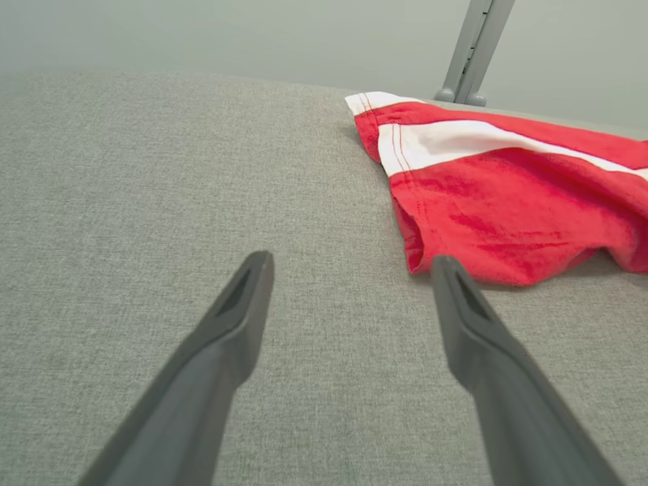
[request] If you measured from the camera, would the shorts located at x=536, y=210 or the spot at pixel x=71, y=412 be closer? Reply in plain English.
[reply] Comparing the shorts located at x=536, y=210 with the spot at pixel x=71, y=412, the nearer to the camera is the spot at pixel x=71, y=412.
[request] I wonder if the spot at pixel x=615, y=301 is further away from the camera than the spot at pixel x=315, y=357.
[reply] Yes.
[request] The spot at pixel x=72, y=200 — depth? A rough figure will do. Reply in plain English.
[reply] Measured from the camera, the spot at pixel x=72, y=200 is 25 centimetres away.
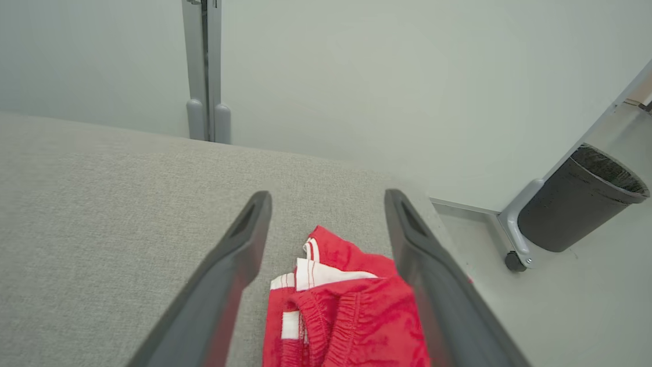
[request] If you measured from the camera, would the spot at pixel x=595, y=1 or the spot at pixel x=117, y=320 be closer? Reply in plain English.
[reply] Comparing the spot at pixel x=595, y=1 with the spot at pixel x=117, y=320, the nearer to the camera is the spot at pixel x=117, y=320.
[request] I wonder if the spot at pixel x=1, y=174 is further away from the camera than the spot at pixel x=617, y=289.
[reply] No.
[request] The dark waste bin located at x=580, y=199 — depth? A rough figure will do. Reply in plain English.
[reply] Measured from the camera, the dark waste bin located at x=580, y=199 is 85 centimetres away.
